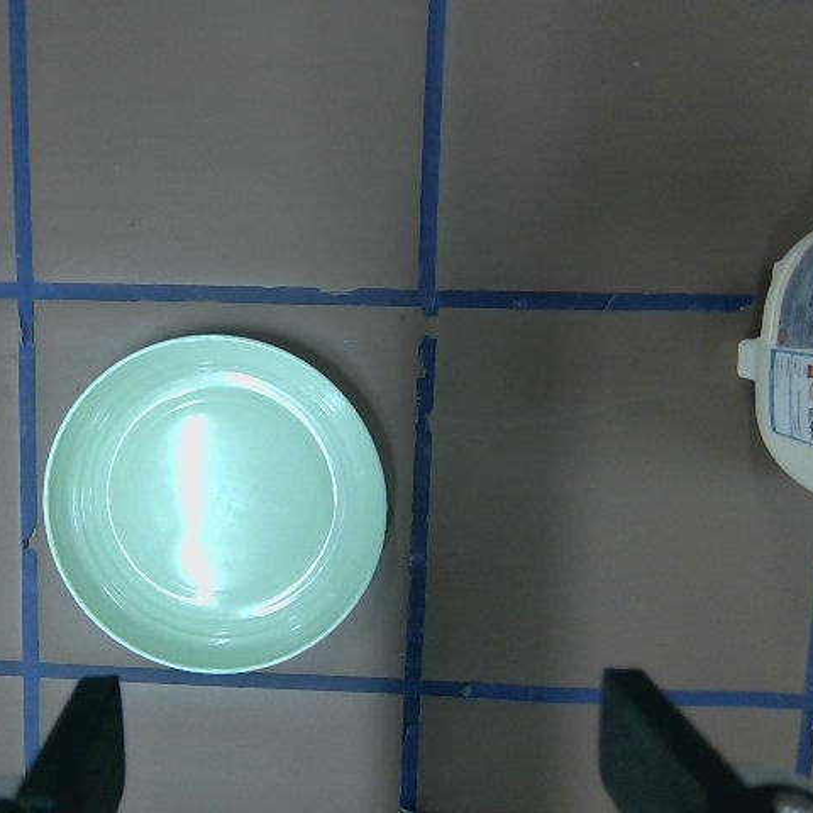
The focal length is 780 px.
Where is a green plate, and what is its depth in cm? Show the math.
Position in the image: (217, 498)
Opposite edges: (43, 503), (387, 503)
Span in pixels = 387 - 43 = 344 px
Real span ≈ 20.6 cm
Depth = focal length · real span / span in pixels = 780 · 20.6 / 344 = 46.7 cm
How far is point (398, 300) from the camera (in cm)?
46.2
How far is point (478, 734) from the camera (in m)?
0.493
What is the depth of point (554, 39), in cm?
43.9
